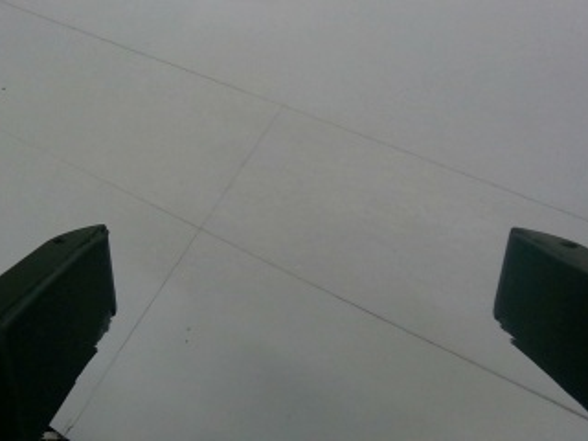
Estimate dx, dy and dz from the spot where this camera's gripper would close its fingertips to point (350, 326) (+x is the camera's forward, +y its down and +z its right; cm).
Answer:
(7.3, 4.2, 2.5)

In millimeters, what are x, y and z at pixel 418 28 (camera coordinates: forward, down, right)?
(271, -128, 82)

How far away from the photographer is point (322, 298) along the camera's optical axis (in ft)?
0.63

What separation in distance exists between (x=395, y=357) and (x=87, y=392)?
0.14m

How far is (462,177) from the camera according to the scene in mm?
222

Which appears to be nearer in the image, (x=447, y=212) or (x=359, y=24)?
(x=447, y=212)

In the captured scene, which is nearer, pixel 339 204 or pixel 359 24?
pixel 339 204

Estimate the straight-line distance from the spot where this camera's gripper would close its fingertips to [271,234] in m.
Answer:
0.09

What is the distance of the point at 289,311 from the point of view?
0.619ft

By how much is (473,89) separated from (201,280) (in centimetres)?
19.6

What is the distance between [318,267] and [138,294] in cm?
8.9

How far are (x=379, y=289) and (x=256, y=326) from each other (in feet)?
0.20

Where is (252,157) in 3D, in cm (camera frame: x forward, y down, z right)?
(22.6, -3.6, -2.4)

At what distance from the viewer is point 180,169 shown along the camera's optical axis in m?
0.22

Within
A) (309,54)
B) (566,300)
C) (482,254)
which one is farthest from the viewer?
(309,54)

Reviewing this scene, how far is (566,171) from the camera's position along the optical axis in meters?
0.22

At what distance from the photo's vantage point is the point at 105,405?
169 mm

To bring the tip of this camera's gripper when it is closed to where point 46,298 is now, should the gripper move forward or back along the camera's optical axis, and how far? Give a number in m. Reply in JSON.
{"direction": "back", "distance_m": 0.050}

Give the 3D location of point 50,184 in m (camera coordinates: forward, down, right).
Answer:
(0.217, -0.020, -0.138)

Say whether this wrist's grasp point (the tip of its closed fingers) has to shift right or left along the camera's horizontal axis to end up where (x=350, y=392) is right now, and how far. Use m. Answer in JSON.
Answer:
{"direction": "right", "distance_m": 0.023}

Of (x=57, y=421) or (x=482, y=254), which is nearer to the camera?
(x=57, y=421)

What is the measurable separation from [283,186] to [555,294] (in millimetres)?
150

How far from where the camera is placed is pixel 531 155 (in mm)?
228

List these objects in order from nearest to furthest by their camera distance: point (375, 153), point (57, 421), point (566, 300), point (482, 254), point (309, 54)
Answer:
point (566, 300), point (57, 421), point (482, 254), point (375, 153), point (309, 54)

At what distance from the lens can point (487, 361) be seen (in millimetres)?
181

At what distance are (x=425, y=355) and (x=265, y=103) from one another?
0.16 meters

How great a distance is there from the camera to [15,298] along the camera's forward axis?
0.06 meters
